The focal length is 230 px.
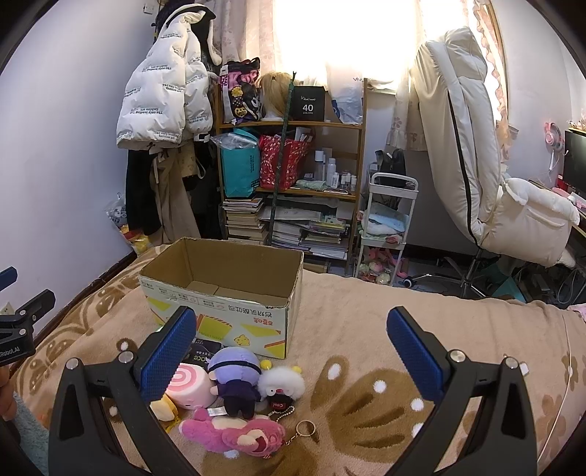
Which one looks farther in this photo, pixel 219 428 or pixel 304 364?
pixel 304 364

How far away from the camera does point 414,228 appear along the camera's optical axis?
125.8cm

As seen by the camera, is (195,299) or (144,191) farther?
(144,191)

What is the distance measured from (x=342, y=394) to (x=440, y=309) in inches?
11.59

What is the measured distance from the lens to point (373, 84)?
2.752ft

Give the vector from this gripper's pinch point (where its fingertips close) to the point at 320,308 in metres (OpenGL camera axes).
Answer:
(0.053, -0.088, -0.287)

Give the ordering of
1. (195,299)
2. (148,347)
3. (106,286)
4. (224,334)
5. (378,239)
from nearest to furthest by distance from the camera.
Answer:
(148,347)
(195,299)
(224,334)
(106,286)
(378,239)

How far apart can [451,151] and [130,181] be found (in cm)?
135.5

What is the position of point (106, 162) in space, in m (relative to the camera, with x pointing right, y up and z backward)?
(-1.018, 0.446, -0.871)

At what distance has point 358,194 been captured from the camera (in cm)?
98.2

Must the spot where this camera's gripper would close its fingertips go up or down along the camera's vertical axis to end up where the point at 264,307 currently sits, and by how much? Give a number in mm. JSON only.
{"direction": "down", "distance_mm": 40}

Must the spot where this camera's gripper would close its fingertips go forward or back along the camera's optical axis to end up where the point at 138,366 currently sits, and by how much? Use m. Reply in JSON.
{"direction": "back", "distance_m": 0.072}

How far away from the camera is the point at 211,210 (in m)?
1.232

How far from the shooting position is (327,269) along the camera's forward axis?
1.189 meters

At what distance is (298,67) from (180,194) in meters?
0.891

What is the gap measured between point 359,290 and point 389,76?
1.012 metres

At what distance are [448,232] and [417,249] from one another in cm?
24.0

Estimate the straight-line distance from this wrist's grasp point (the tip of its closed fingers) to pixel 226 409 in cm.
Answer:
19.8

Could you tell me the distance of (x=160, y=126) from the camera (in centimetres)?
66.9

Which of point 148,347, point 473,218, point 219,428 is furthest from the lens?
point 473,218

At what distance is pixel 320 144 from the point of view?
115.4 centimetres

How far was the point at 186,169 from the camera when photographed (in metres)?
1.036

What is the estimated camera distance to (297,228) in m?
1.157

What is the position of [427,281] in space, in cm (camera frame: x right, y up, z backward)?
(74.1, -20.8, -106.7)

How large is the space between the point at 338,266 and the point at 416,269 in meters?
0.487

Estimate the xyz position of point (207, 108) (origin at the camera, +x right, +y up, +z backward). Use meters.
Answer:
(-0.382, 0.610, -0.843)
